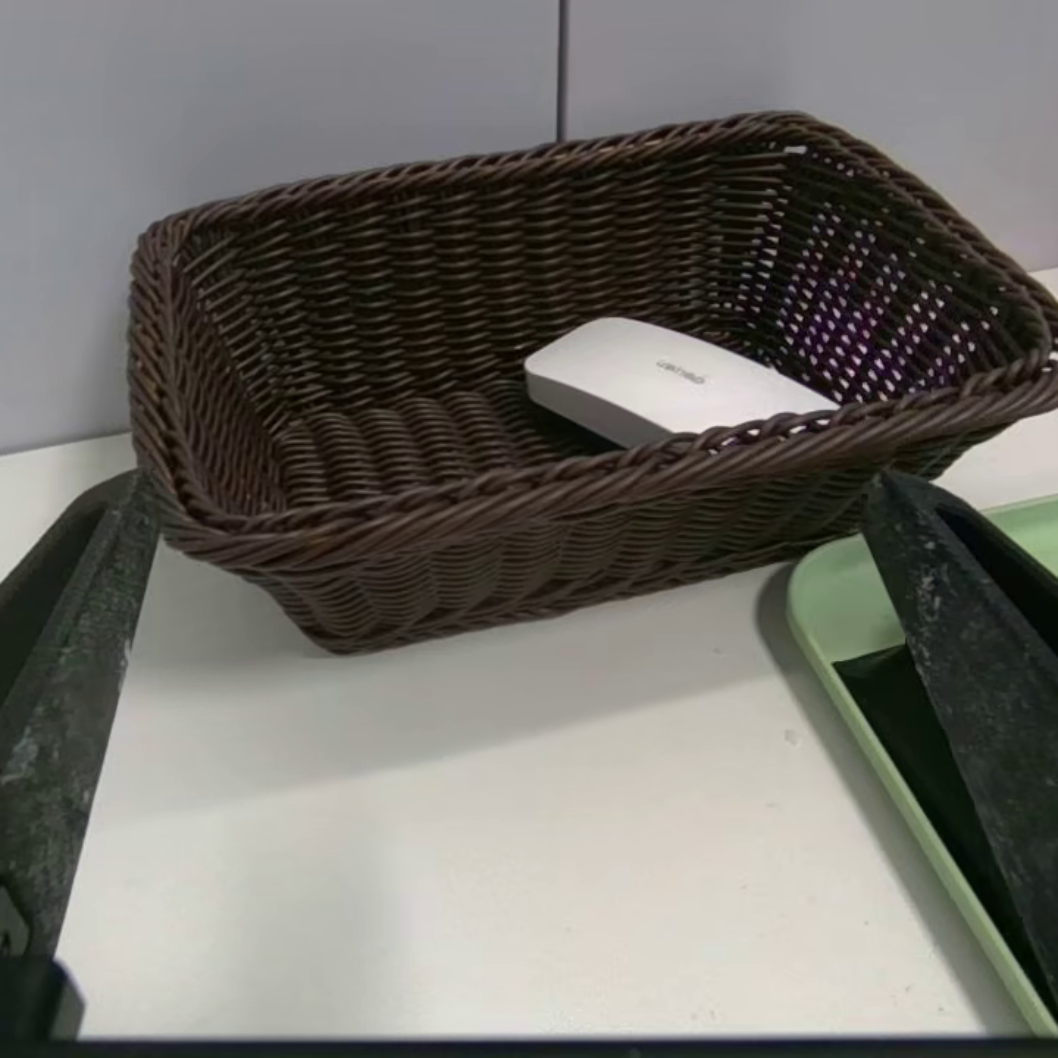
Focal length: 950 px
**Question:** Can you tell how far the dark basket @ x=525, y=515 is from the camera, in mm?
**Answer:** 264 millimeters

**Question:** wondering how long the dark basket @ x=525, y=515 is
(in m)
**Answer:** 0.294 meters

